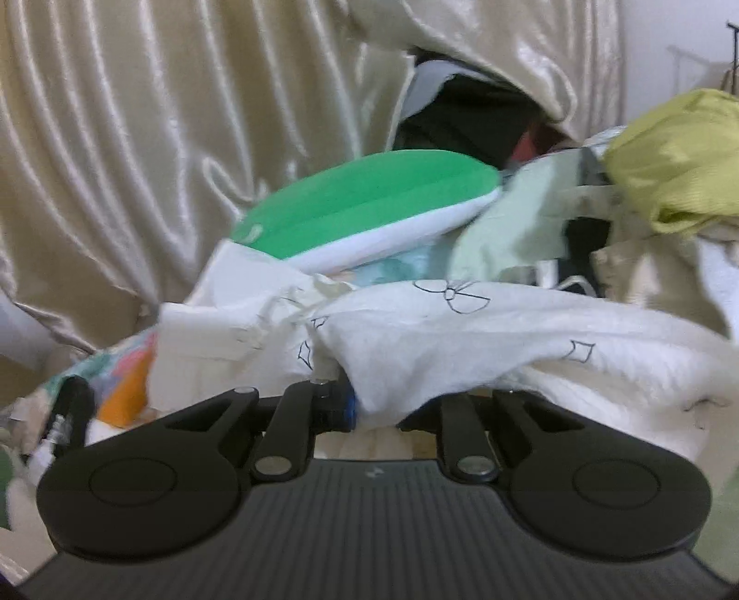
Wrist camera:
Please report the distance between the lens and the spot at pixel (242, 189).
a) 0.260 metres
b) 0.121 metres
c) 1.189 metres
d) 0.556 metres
d
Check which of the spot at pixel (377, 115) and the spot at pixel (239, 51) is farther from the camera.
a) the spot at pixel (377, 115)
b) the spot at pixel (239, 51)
a
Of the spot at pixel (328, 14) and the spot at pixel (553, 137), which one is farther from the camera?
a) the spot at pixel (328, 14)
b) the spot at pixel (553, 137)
b
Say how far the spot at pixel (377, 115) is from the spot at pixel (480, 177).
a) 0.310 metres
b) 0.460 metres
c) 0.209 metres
a
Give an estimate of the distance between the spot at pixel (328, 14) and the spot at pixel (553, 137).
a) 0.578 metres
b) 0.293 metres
a
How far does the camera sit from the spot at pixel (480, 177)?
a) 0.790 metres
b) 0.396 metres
b
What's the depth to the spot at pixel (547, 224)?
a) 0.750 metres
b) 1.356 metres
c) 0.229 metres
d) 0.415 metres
d
